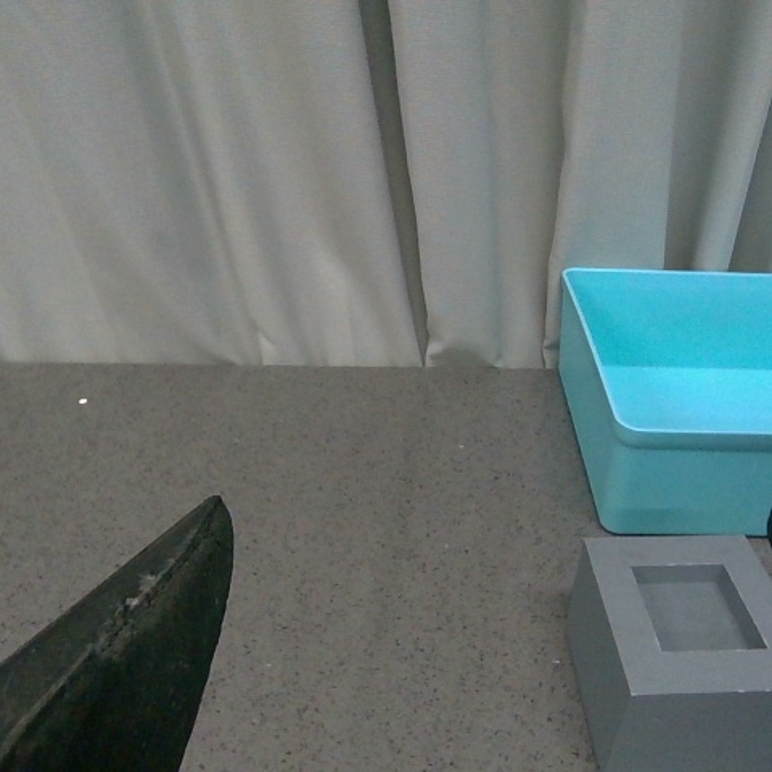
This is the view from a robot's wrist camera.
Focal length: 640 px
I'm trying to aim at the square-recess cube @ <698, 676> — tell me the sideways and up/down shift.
right by 10.7 centimeters, down by 17.9 centimeters
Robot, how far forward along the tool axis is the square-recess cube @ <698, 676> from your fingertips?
10.1 centimeters
